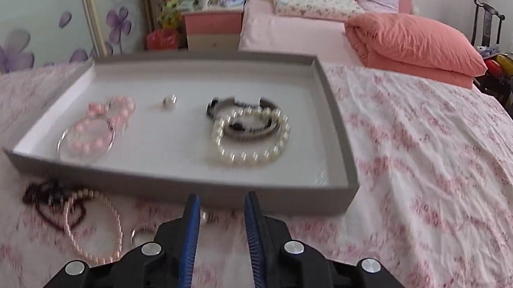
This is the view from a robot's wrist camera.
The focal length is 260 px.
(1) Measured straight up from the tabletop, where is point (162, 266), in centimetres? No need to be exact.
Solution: 8 cm
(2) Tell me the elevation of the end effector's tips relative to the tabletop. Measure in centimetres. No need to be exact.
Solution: 5 cm
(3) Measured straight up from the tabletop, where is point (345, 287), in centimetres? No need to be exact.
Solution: 8 cm
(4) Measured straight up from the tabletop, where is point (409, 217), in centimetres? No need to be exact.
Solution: 0 cm
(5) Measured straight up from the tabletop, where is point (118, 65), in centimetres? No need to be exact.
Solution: 2 cm
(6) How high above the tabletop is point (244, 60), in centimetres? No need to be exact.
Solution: 2 cm
